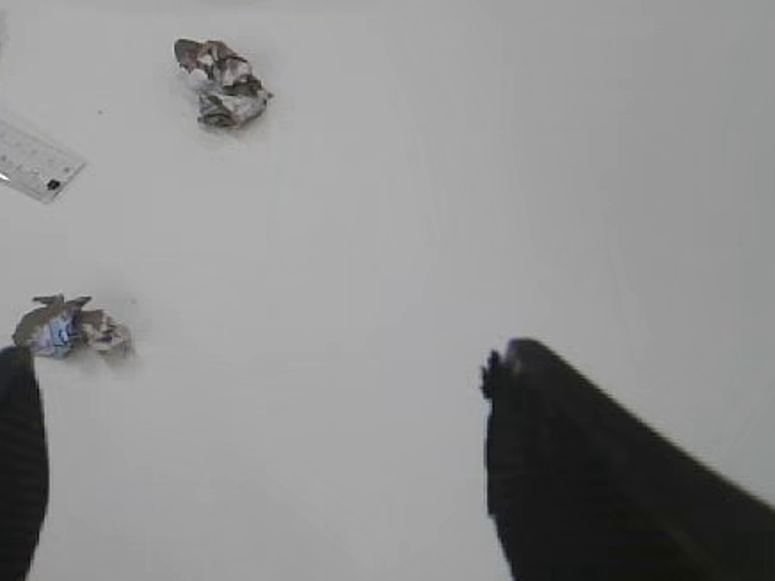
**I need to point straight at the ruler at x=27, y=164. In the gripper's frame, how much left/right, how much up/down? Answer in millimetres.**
left by 111 millimetres and down by 98 millimetres

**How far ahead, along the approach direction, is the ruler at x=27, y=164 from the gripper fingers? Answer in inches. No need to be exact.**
12 inches

